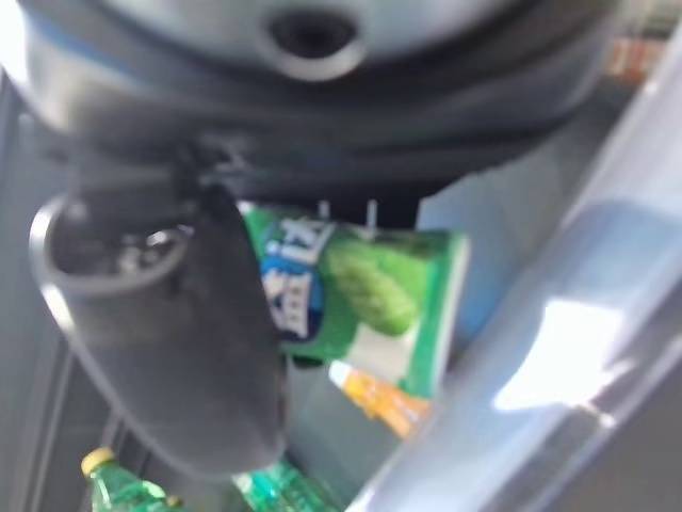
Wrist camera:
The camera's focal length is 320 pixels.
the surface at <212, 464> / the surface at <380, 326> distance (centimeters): 5
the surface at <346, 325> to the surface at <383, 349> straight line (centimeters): 1
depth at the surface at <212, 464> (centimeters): 8
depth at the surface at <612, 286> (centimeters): 8
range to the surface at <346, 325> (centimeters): 9
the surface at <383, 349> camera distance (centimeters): 8
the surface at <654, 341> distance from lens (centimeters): 9
